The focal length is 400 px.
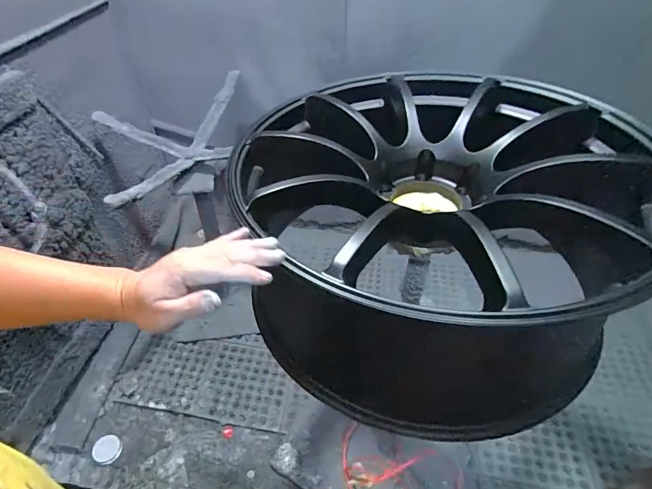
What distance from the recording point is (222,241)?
1.353ft

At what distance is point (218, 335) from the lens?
160.2cm

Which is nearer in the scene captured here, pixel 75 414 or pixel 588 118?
pixel 588 118

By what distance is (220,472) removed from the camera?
1.238m

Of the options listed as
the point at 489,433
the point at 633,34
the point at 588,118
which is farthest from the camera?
the point at 633,34

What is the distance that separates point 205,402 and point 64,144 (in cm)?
100.9

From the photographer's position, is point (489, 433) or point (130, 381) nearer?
point (489, 433)

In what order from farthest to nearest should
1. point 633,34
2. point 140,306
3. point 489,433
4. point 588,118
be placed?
point 633,34 > point 588,118 > point 489,433 > point 140,306

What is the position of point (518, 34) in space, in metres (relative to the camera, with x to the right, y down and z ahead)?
(0.647, -0.719, 1.475)

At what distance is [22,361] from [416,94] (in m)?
1.362

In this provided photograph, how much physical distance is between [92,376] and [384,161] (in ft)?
4.517

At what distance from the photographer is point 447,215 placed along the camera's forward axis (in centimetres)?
52.4

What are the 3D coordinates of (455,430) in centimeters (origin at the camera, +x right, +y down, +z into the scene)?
(17.0, 25.1, 55.6)

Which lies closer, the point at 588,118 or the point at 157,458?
the point at 588,118

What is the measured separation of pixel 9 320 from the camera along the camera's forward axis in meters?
0.350

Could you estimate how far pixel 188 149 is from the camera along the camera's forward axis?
4.220 feet

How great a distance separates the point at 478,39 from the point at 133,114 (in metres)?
1.370

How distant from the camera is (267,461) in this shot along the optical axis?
126.3 cm

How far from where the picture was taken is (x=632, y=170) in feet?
1.808

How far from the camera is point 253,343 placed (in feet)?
5.195

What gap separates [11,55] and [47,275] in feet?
3.472

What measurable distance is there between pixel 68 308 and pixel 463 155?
0.594 m

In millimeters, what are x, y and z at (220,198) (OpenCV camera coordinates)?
(-351, -146, 1272)
